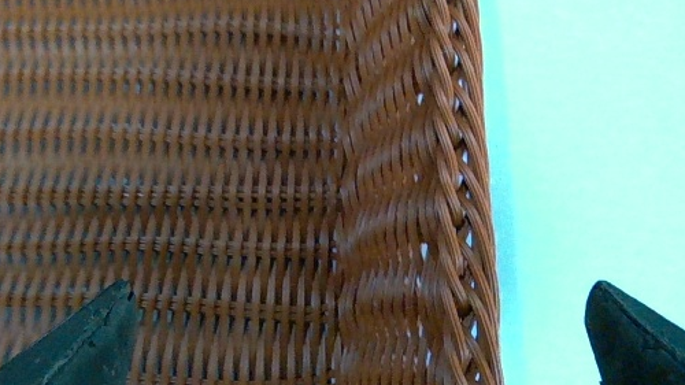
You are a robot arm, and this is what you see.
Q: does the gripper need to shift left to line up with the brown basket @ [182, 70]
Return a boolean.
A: true
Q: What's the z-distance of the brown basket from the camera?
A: 21.6cm
